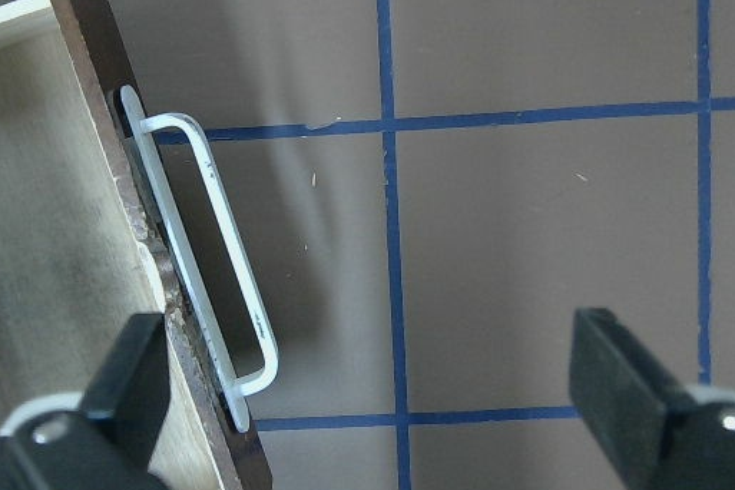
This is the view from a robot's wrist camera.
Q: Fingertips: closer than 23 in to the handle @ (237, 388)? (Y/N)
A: Y
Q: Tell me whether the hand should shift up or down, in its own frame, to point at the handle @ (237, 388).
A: down
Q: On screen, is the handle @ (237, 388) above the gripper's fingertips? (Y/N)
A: N
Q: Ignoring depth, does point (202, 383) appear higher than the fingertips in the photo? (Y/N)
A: N
